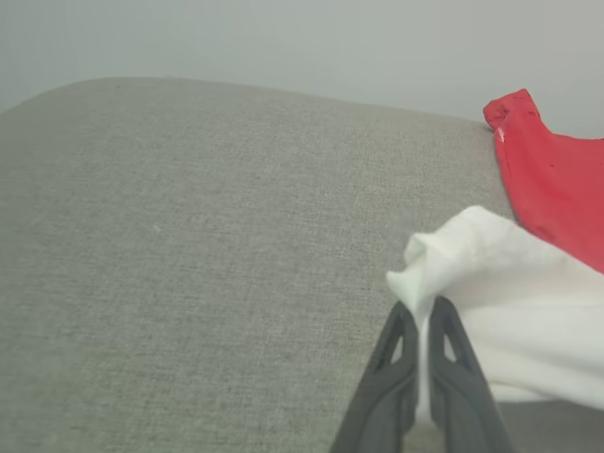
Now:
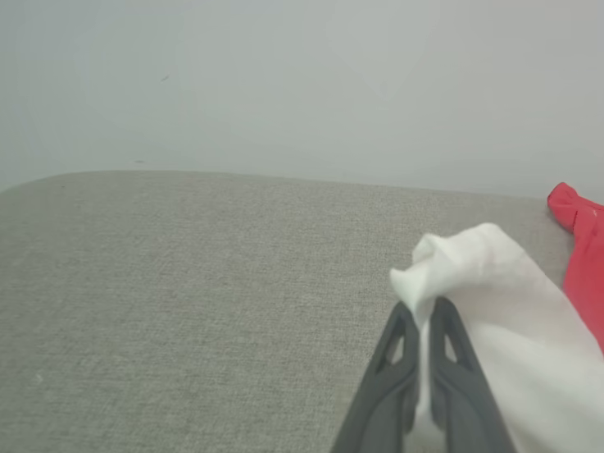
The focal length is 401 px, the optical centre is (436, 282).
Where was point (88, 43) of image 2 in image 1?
out of view
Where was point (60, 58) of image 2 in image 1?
out of view
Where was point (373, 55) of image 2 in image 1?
out of view
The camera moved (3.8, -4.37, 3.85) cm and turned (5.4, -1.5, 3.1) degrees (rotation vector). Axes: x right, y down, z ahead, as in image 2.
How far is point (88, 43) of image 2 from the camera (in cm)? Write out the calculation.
Same point in image 1: out of view, so can't triangulate
Estimated depth ~ 43.9 cm
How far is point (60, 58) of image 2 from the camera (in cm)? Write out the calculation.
Same point in image 1: out of view, so can't triangulate
Estimated depth ~ 44.6 cm
